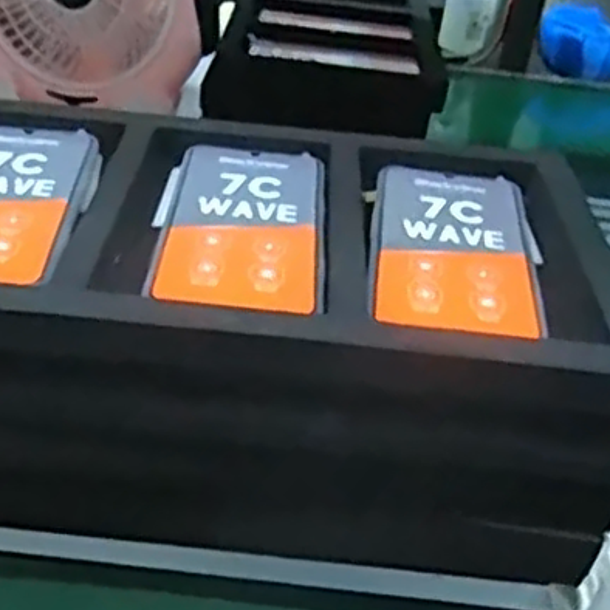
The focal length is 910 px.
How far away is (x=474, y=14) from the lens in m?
1.297

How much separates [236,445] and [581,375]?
14.5 cm

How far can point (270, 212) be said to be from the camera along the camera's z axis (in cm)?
46.6

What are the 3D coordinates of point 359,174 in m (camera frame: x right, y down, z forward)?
(0.030, -0.072, 0.509)

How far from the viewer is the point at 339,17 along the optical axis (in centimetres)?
103.7

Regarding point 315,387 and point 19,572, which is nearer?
point 315,387

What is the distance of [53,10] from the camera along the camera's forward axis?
898 mm

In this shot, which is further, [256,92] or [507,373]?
[256,92]

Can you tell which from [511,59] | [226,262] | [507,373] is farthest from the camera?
[511,59]

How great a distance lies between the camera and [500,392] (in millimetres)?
372

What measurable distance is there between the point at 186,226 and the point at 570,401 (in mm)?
193

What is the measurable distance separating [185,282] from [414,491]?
0.457ft

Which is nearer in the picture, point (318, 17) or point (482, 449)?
point (482, 449)

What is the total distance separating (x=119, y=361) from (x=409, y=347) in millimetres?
116

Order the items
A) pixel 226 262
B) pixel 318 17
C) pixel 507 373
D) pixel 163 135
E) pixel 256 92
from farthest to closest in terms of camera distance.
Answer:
pixel 318 17, pixel 256 92, pixel 163 135, pixel 226 262, pixel 507 373

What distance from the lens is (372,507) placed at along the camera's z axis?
42.0 cm

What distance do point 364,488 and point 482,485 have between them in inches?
2.05

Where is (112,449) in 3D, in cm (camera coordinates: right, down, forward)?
(-8.5, 6.4, 39.8)

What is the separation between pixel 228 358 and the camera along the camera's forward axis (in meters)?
0.366

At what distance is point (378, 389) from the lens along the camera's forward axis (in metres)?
0.374

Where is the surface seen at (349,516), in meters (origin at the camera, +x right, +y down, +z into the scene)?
(0.021, 0.099, 0.429)

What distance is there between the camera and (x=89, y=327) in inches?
13.87

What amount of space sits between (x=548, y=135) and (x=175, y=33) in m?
0.704
